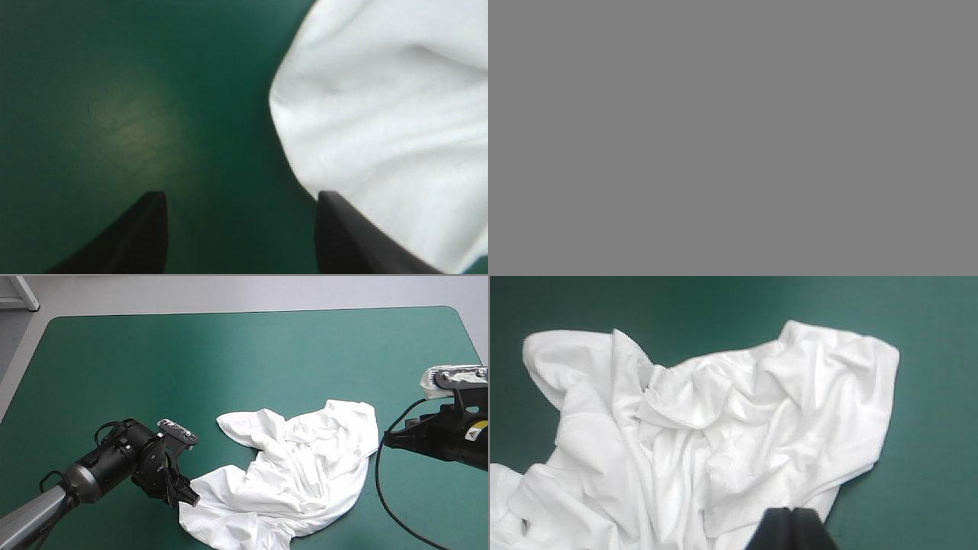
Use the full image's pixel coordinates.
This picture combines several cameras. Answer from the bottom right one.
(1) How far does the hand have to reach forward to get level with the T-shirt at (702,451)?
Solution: Around 26.5cm forward.
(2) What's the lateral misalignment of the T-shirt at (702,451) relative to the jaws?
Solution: Something like 7.5cm to the left.
